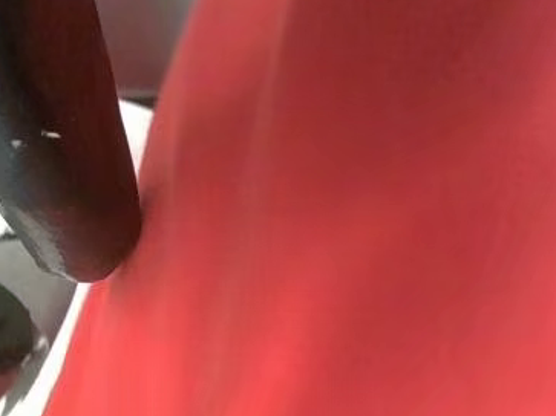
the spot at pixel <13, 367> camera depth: 352 mm
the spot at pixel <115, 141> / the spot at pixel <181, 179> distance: 15 mm
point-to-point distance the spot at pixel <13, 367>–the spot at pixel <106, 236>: 314 mm
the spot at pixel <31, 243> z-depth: 82 mm
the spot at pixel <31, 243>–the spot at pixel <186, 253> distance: 22 mm
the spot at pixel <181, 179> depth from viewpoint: 85 mm
